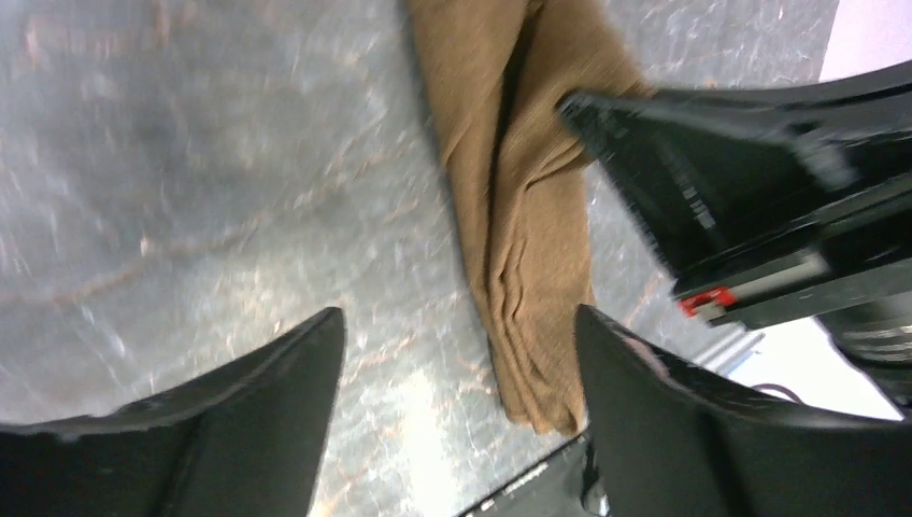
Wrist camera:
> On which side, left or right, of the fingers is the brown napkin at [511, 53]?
Right
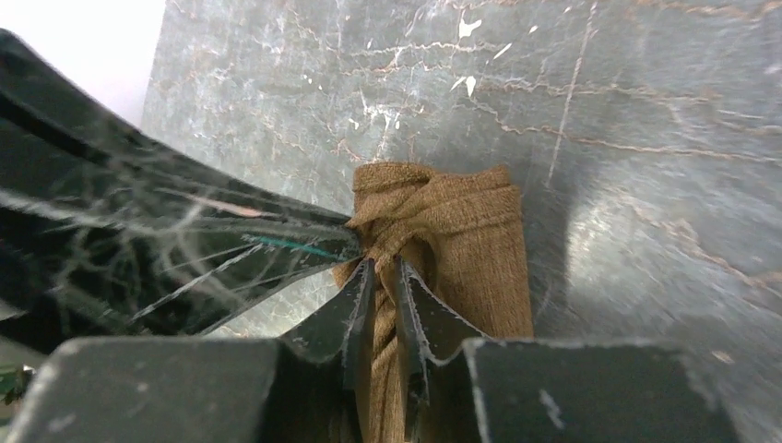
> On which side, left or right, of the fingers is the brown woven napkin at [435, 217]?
Right
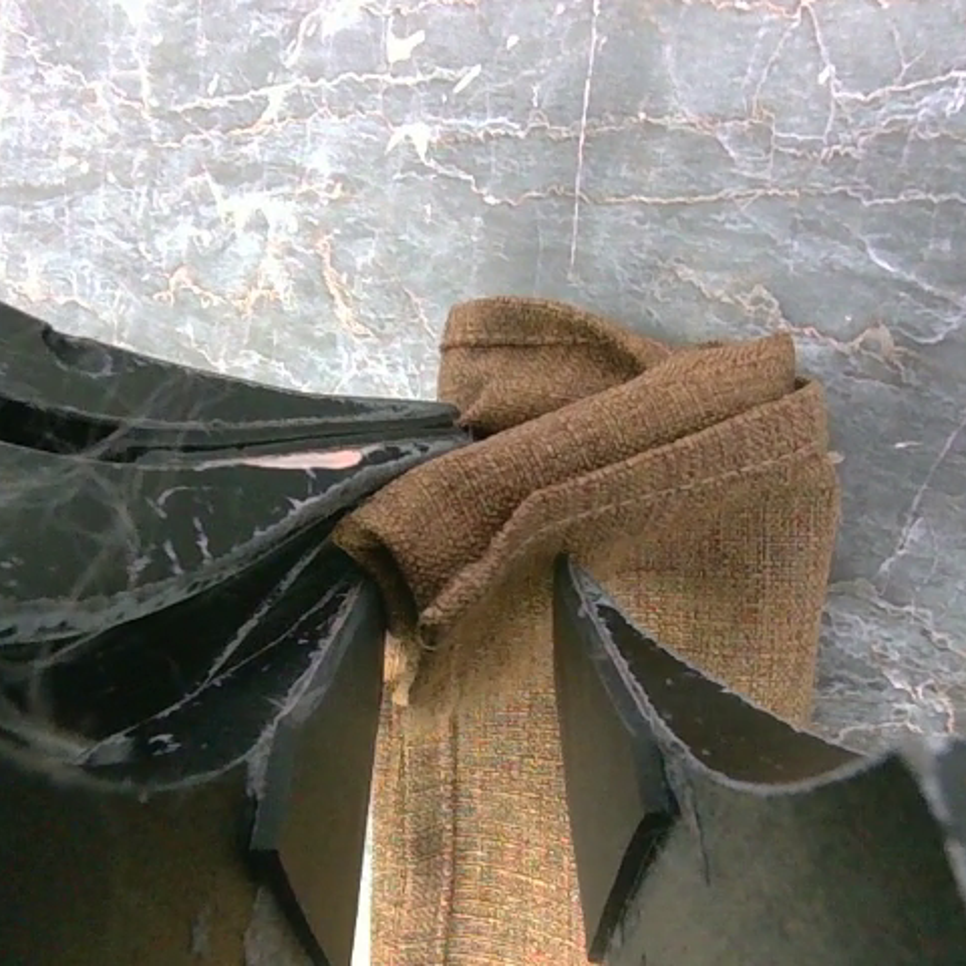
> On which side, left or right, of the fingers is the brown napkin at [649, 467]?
Right
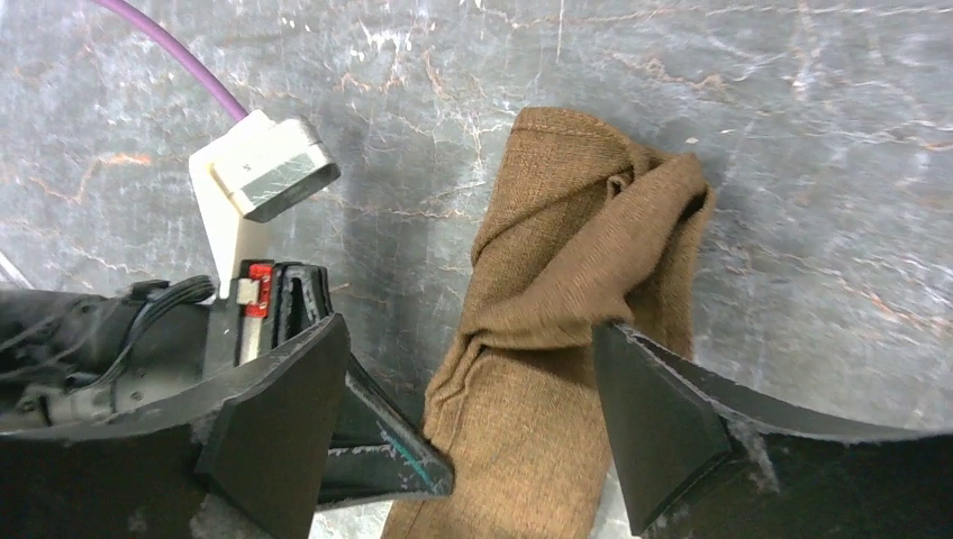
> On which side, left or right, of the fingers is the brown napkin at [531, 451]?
Right
